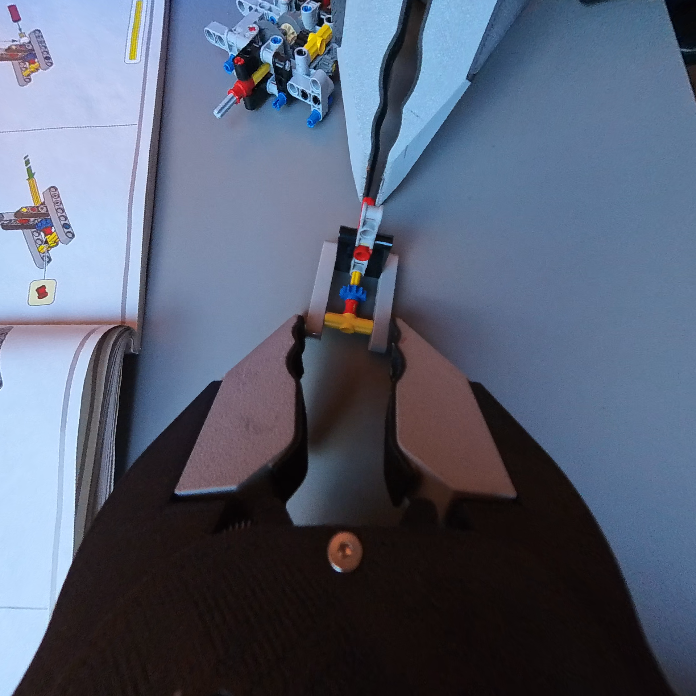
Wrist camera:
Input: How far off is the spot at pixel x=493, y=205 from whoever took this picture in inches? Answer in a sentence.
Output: Its depth is about 6.8in.
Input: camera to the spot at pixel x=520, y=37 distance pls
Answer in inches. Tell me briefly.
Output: Approximately 7.9in.
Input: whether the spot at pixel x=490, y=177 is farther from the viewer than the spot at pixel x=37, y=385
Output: yes
